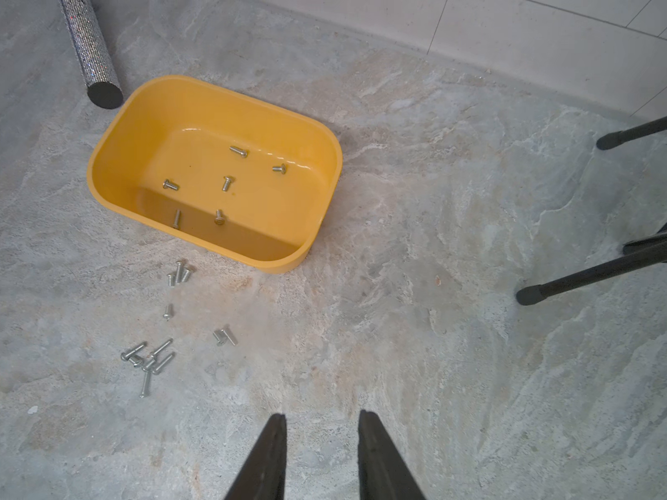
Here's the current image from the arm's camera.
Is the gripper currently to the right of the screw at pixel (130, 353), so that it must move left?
yep

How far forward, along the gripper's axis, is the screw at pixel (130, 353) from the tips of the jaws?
16 cm

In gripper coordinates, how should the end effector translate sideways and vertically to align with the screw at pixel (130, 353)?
left by 21 cm and down by 12 cm

